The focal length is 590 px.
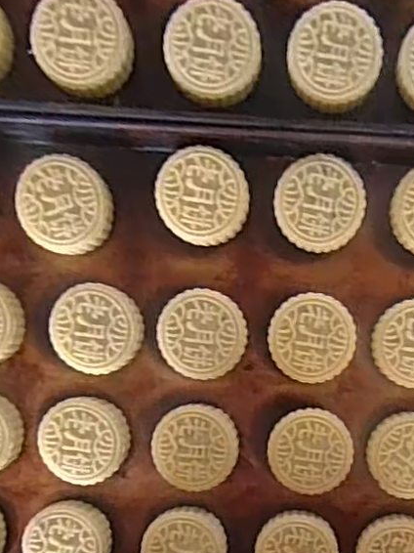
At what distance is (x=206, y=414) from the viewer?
0.489 meters

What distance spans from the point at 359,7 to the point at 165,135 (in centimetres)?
17.5

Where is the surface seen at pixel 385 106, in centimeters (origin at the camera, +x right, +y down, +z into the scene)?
(14.9, -13.3, 51.8)

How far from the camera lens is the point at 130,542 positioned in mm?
514

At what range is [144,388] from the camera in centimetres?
52.8

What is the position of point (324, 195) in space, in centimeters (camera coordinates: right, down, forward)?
(9.5, -5.9, 48.9)

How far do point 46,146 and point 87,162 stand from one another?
3.5 centimetres

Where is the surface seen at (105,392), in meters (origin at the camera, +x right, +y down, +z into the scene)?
(-0.085, 0.103, 0.526)

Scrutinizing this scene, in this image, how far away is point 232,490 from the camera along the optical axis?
0.504m

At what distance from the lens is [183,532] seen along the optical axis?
480mm

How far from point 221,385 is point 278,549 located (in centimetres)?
15.0

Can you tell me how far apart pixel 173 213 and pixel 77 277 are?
0.103 metres

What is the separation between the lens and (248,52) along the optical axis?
510 mm

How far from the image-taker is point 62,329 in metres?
0.514

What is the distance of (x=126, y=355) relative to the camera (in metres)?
0.506

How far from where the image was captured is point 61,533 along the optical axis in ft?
1.631

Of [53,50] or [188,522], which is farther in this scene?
[53,50]

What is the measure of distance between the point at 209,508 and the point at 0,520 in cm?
18.1
